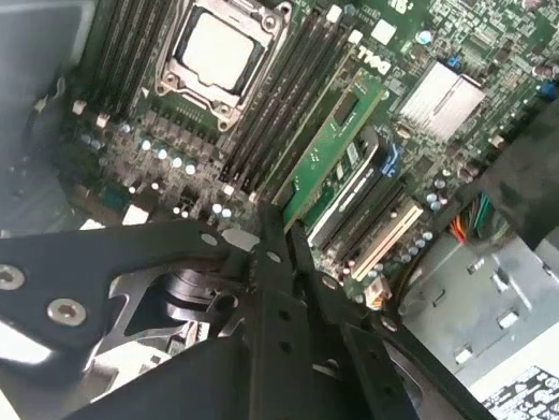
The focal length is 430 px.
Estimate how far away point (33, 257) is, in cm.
8.2
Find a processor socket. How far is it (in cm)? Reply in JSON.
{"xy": [229, 40], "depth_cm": 30.1}
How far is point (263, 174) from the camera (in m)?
0.355
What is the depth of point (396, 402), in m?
0.084
